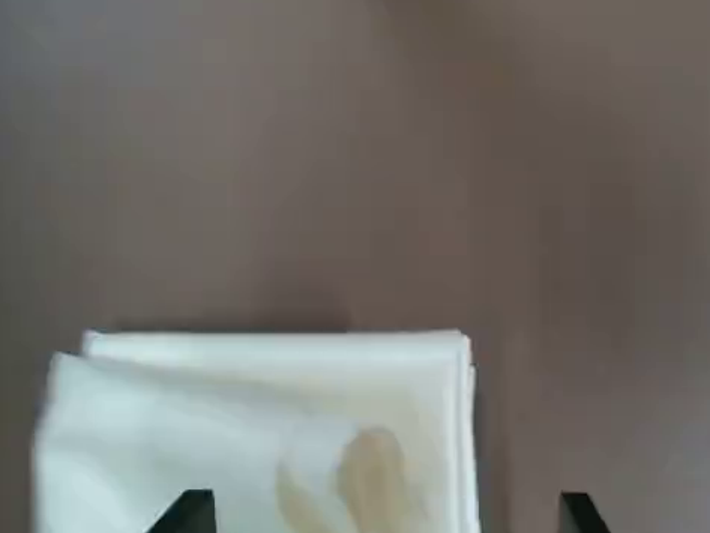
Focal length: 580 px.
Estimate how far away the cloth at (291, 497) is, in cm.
26.2
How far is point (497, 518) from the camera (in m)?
0.298
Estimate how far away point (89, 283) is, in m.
0.279
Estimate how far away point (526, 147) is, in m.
0.328
